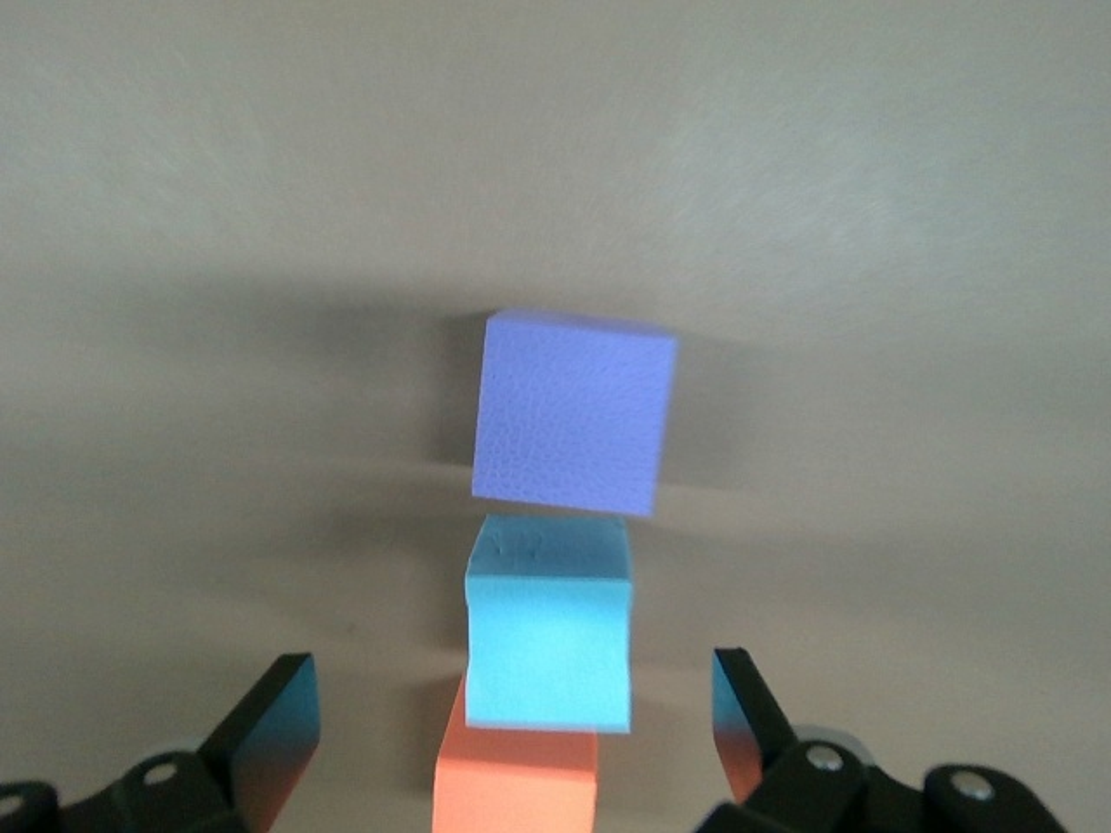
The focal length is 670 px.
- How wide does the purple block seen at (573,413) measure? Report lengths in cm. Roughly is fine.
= 6
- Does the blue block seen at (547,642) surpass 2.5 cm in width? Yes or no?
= Yes
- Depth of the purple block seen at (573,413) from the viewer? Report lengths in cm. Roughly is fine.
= 22
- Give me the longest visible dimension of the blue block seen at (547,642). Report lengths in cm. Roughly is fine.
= 8
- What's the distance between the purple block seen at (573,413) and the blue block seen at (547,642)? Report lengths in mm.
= 76
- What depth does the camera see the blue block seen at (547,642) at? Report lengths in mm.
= 222
